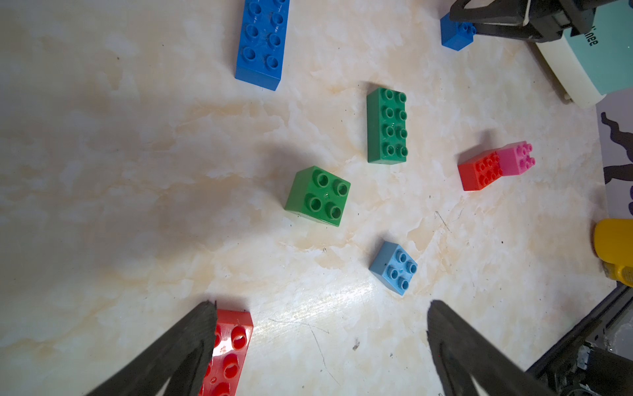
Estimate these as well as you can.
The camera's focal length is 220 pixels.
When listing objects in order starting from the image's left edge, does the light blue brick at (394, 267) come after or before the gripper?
after
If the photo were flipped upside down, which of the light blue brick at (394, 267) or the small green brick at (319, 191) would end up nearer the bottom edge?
the small green brick
